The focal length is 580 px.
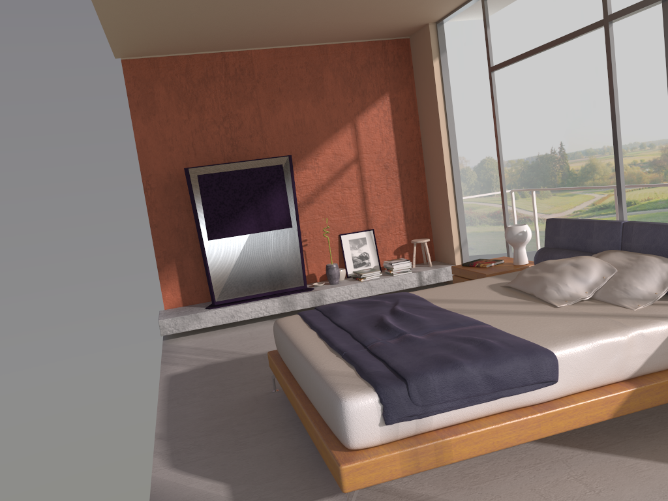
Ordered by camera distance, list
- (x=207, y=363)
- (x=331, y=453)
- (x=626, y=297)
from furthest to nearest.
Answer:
(x=207, y=363)
(x=626, y=297)
(x=331, y=453)

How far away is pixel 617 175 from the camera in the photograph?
175 inches

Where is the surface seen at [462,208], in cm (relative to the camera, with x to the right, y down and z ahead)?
(157, -51, 704)

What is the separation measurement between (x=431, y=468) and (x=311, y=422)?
2.21 feet

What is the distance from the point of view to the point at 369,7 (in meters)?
5.81

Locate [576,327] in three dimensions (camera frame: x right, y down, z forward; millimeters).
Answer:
(1270, 404, 3022)

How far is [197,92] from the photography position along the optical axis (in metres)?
6.69

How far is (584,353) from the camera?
2.80 metres

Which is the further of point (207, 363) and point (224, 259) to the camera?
point (224, 259)

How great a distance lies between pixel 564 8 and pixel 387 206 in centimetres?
1781

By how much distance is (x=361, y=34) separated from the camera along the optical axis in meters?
6.88

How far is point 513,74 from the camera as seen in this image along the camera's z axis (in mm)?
22241

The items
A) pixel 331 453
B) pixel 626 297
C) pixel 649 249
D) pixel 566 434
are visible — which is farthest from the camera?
pixel 649 249

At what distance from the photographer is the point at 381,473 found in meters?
2.49

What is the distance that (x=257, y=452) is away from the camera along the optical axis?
11.0 feet

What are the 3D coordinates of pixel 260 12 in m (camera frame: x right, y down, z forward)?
(-0.70, -2.26, 5.49)

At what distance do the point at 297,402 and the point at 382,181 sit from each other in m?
4.54

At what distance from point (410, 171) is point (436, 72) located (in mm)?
1283

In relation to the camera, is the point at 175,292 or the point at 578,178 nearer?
the point at 175,292

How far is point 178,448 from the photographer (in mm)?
3566

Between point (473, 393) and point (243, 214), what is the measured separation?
437 cm

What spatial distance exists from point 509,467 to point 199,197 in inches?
180

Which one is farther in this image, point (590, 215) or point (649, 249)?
point (590, 215)
